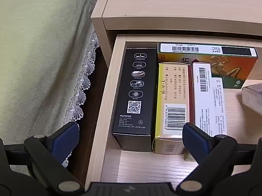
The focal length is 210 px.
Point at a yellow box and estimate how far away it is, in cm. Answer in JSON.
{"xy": [172, 107], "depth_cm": 23.3}
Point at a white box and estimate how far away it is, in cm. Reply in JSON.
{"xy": [209, 96], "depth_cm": 24.0}
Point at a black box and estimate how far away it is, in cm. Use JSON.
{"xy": [134, 96], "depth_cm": 24.1}
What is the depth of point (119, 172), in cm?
26.4
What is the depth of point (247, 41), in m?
0.263
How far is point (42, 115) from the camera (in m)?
0.392
